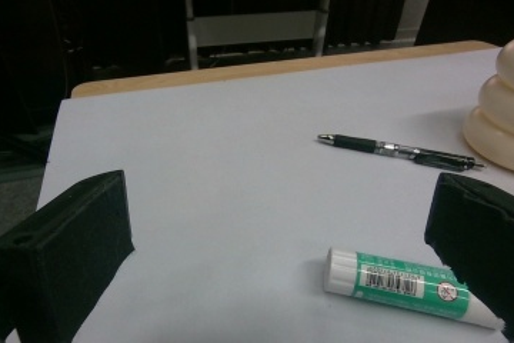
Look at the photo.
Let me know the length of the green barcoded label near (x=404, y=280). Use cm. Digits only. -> 5.7
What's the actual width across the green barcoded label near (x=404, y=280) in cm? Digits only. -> 2.4
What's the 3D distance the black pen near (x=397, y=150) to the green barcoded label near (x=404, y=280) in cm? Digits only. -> 15.6
